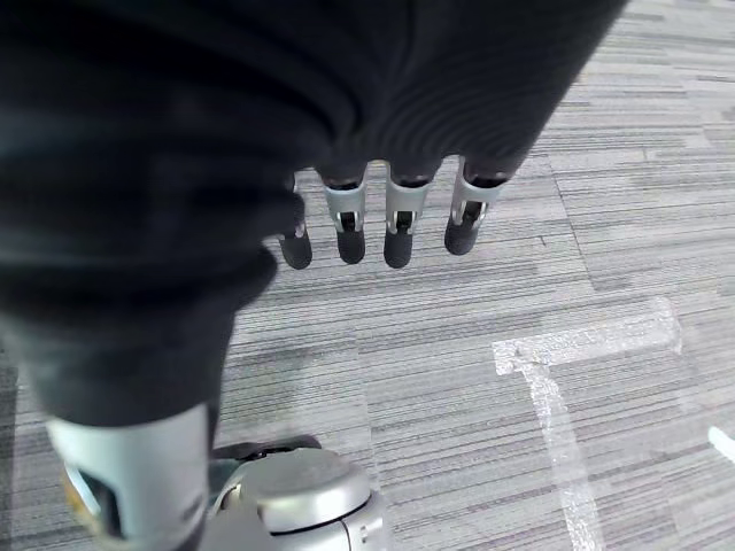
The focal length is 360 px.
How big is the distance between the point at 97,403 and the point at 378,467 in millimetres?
533

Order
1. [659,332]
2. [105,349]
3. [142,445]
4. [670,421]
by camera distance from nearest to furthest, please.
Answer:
1. [105,349]
2. [142,445]
3. [670,421]
4. [659,332]

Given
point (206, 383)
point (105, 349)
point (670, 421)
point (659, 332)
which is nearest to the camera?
point (105, 349)

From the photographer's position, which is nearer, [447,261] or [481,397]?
[481,397]

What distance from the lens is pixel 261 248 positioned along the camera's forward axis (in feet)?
0.236

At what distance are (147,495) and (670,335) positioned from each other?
0.905 metres

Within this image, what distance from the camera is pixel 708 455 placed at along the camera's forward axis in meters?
0.648

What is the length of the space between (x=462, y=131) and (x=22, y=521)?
2.230 ft

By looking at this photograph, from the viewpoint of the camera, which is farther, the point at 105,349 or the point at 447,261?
the point at 447,261

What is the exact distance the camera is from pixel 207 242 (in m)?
0.063

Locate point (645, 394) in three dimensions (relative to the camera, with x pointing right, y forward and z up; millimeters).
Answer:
(539, 661, -185)

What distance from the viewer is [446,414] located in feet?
1.921

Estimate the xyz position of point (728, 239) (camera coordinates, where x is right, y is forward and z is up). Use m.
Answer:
(0.854, 0.808, 0.121)

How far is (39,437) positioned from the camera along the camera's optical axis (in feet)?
1.606

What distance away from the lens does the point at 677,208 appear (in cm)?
80.9

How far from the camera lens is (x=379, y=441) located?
0.556 metres

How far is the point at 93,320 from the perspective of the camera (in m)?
0.069

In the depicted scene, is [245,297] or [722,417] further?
[722,417]

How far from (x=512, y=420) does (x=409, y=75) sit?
64.8cm

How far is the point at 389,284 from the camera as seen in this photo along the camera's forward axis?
0.630 metres

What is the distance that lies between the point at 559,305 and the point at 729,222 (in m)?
0.532

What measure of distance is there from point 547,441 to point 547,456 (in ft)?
0.076

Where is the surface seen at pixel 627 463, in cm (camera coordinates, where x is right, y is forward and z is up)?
(47.4, 61.8, -29.1)
